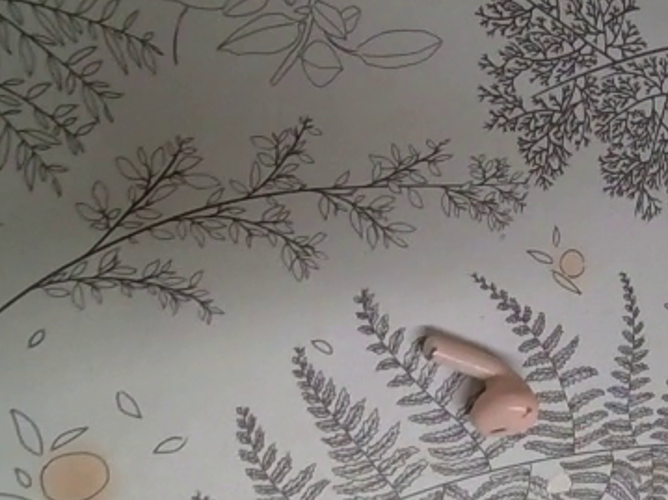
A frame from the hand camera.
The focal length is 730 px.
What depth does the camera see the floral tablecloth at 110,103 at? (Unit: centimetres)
15.6 centimetres
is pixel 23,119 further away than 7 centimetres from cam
Yes
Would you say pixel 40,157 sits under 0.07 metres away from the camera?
No
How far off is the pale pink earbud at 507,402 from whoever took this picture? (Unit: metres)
0.165 metres
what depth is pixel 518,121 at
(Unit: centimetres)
17.8 centimetres
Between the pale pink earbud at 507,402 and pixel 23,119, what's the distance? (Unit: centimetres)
11.8 centimetres
